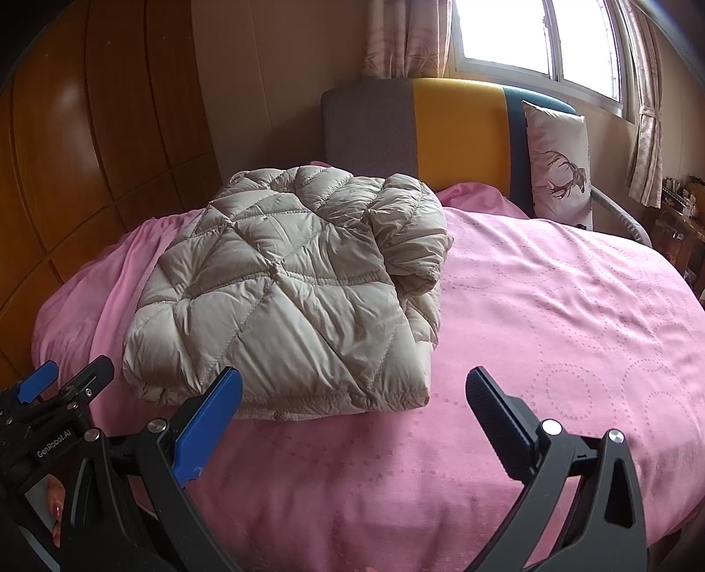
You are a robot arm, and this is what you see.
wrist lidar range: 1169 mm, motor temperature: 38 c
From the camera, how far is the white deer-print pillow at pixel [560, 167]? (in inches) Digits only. 31.2
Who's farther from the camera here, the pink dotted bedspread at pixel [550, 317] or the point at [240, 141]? point at [240, 141]
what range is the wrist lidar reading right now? the wrist lidar is reading 1169 mm.
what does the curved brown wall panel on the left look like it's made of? polished wood, or a wood veneer
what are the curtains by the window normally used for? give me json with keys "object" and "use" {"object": "curtains", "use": "covering a window to block light and give privacy"}
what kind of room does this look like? it looks like a bedroom with a window in the back wall.
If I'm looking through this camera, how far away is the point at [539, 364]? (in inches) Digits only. 8.7
